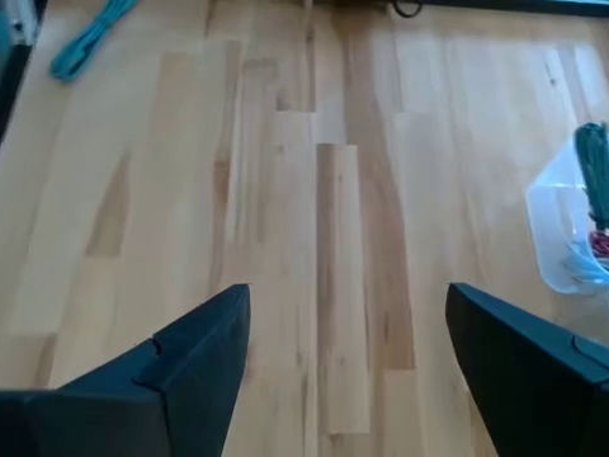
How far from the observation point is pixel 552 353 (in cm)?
6.6

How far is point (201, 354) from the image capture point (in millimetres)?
72

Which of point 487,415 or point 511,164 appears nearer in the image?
point 487,415

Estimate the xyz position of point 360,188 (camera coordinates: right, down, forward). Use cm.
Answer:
(5.9, -4.2, 42.5)

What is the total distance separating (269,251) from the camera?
0.394 metres

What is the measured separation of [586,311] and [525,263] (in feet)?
0.259

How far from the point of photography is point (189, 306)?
37.0 cm

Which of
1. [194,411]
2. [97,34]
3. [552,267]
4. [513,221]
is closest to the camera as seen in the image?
[194,411]

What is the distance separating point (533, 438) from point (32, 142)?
485 millimetres

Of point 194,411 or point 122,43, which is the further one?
point 122,43

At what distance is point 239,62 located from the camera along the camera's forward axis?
474 millimetres

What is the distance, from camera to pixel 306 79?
0.472m

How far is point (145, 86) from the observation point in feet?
1.487

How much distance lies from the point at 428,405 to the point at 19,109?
0.495m

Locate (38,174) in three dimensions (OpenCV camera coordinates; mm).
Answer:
(-260, -53, 406)

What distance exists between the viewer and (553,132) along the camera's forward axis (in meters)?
0.468

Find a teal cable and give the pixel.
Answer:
(94, 39)

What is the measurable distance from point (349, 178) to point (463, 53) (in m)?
0.236
